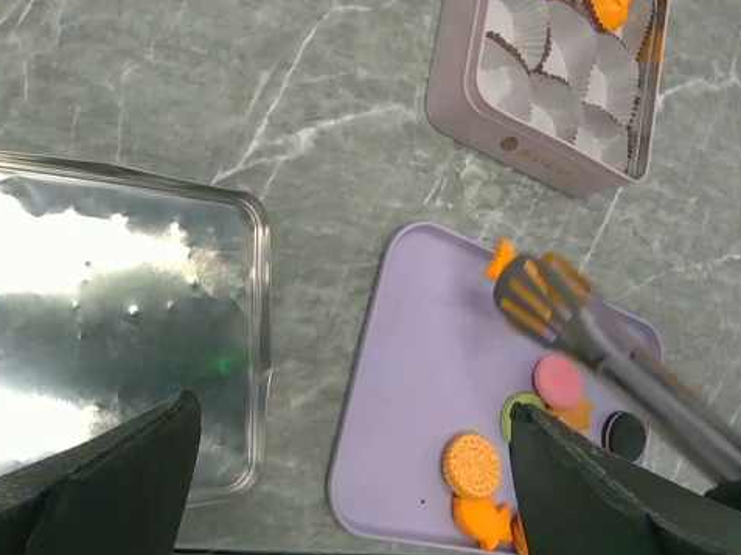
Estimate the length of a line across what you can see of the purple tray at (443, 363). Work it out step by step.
True size ≈ 22.1 cm
Edges: (410, 542), (478, 245)
Size in the image = sqrt((478 - 410)^2 + (542 - 245)^2) = 305 px
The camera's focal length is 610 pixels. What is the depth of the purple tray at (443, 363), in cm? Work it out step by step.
Depth = focal length * true size / size in the image = 610 * 22.1 / 305 = 44.2 cm
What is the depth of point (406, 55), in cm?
43.4
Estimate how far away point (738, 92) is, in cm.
64.9
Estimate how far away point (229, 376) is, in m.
0.367
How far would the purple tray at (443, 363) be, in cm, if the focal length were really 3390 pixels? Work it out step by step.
Depth = focal length * true size / size in the image = 3390 * 22.1 / 305 = 245.6 cm
